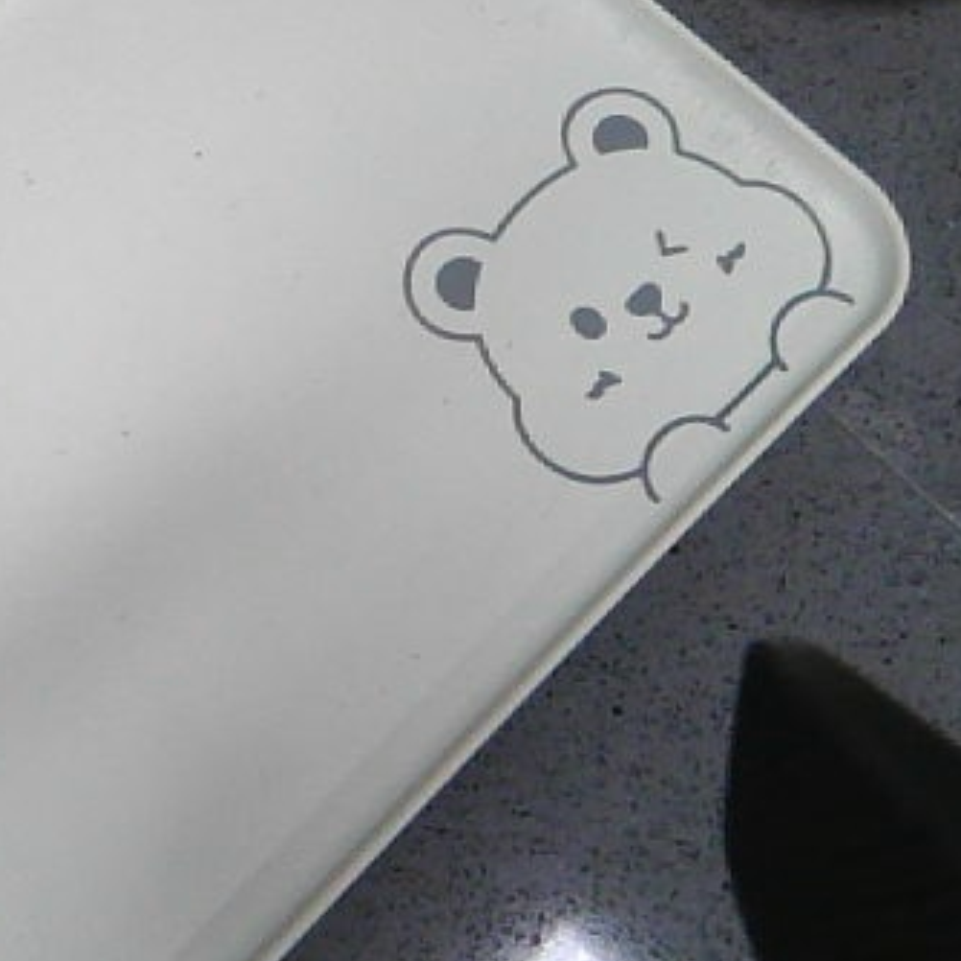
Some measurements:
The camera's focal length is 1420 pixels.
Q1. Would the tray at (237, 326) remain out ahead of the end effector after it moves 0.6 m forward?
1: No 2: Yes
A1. 1

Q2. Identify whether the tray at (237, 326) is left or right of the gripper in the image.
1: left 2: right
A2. 1

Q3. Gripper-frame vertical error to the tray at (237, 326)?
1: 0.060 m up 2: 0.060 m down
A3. 2

